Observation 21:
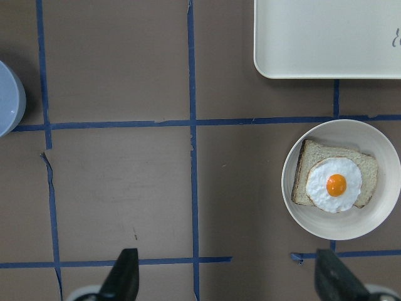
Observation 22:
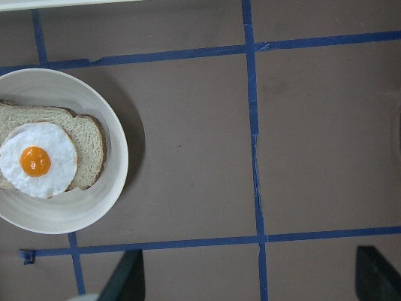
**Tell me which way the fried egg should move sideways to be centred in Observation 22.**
right

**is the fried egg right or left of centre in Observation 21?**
right

